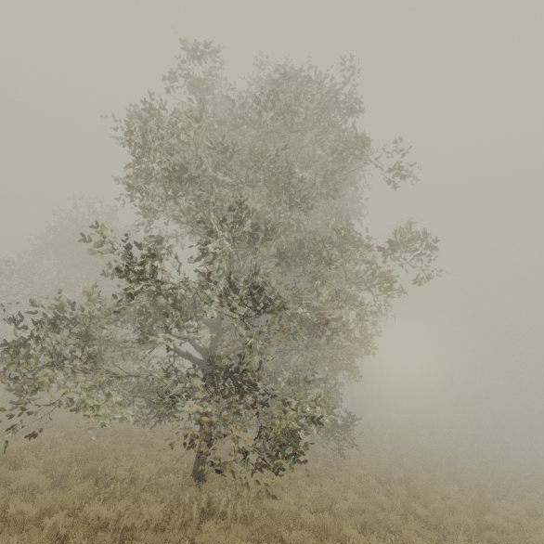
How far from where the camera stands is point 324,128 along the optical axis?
9874 mm

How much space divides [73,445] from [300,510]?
8172 mm

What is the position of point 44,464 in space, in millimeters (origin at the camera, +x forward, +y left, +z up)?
(9119, 6983, -5862)

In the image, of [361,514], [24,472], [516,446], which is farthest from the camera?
[516,446]

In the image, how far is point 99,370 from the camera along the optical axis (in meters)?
9.04

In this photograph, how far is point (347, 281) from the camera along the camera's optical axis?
37.7ft

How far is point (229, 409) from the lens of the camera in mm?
6775

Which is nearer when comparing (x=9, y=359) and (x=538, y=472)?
(x=9, y=359)

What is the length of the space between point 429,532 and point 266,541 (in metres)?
5.35

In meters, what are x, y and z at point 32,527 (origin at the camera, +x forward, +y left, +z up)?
(6.07, 4.87, -5.16)

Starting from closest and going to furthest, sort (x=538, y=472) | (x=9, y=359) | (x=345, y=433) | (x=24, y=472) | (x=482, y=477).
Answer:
(x=9, y=359)
(x=24, y=472)
(x=345, y=433)
(x=482, y=477)
(x=538, y=472)

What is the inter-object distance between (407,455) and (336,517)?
16201mm

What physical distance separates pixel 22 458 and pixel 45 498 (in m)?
3.19

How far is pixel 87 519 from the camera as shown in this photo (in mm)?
6211

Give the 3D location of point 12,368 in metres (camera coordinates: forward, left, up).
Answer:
(6.76, 5.95, -2.18)

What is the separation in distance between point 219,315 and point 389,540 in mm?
8127

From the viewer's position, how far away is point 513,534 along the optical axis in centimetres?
959

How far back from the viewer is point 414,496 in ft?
39.3

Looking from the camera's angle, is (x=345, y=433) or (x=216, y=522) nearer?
(x=216, y=522)

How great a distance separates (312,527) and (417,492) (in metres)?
6.81
